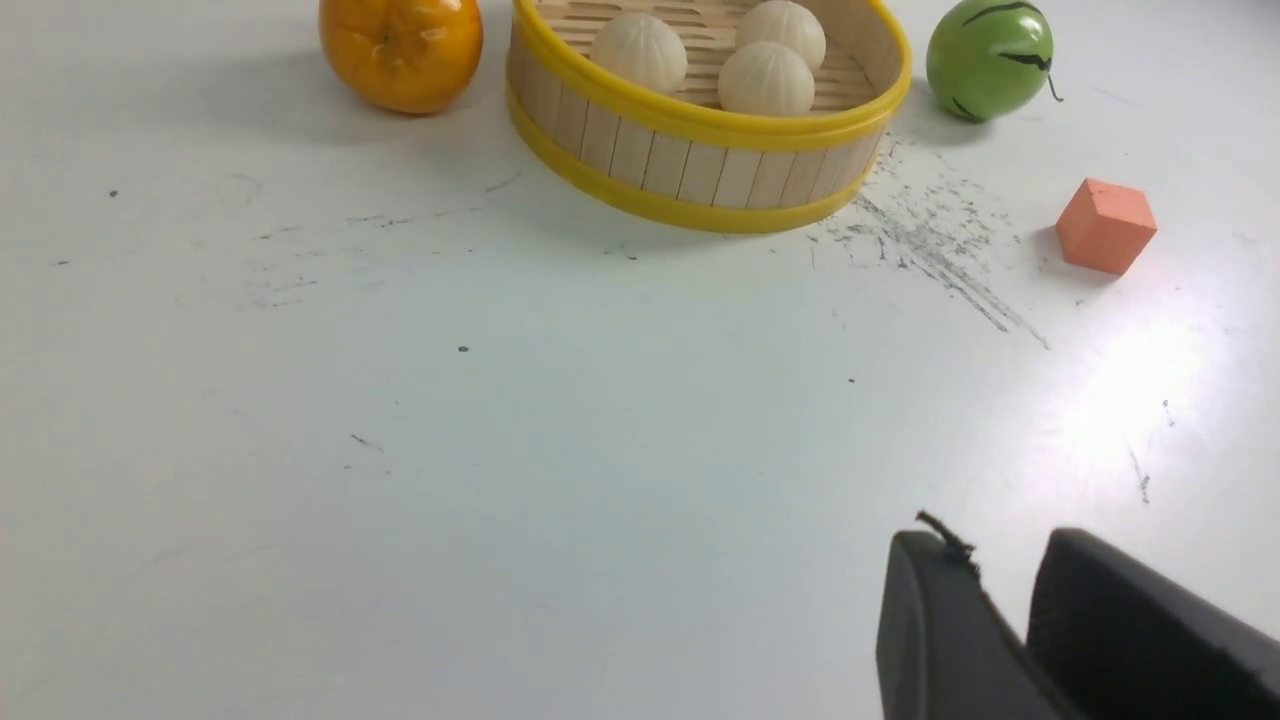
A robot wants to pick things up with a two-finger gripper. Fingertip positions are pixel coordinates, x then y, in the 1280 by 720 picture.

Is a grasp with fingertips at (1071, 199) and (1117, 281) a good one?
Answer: Yes

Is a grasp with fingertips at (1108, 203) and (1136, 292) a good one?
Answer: Yes

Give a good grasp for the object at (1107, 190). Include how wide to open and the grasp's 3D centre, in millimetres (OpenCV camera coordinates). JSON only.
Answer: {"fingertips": [[1052, 210], [1140, 270]], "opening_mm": 59, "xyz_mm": [256, -75, 517]}

